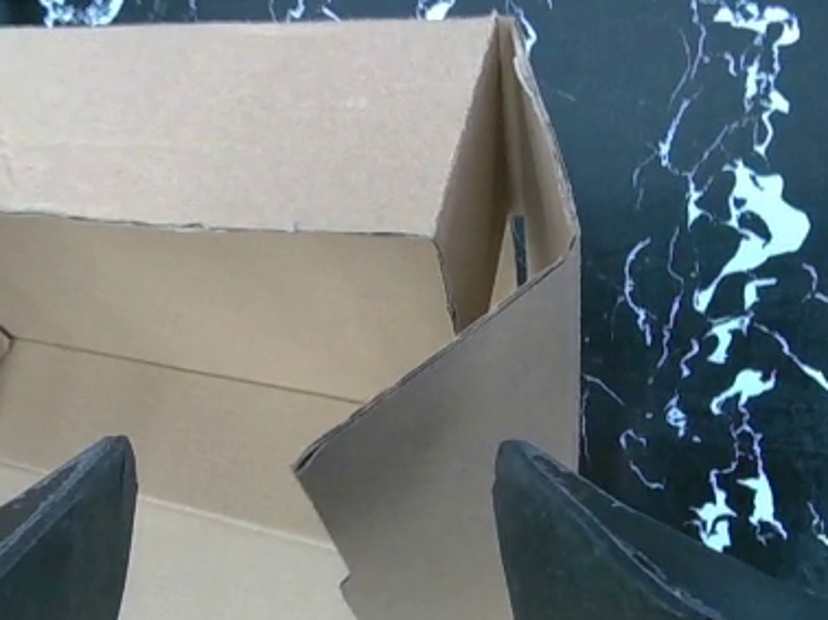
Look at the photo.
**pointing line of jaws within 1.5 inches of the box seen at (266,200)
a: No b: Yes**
b

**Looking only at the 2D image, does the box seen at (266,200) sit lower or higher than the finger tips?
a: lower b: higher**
b

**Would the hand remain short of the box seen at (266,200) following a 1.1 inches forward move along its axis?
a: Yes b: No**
a

